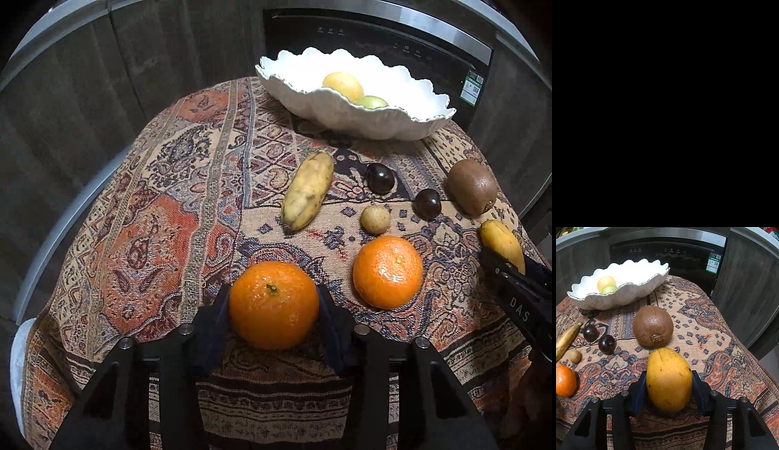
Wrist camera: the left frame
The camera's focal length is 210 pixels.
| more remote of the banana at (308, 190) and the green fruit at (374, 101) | The green fruit. |
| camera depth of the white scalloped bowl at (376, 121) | 16 centimeters. |
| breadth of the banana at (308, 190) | 3 centimeters. |
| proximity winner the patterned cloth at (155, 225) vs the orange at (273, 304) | The orange. |
